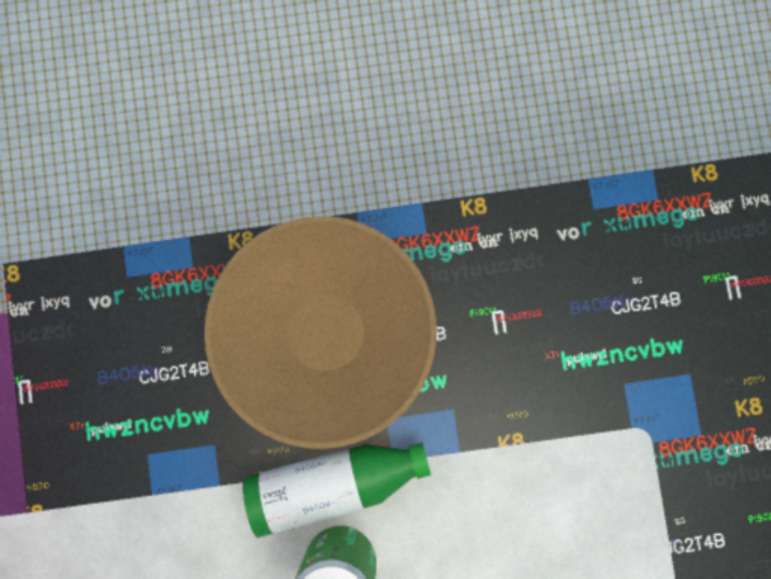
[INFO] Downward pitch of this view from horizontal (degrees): 85
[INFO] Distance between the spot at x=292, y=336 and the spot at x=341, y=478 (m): 0.141
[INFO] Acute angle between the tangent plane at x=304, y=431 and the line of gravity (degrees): 44
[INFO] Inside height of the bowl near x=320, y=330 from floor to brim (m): 0.051
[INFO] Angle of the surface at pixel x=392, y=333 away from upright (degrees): 52
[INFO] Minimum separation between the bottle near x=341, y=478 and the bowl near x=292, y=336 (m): 0.015
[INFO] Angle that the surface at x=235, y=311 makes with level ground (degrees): 41
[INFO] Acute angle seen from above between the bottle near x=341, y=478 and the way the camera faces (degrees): 75
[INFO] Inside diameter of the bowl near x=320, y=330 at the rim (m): 0.193
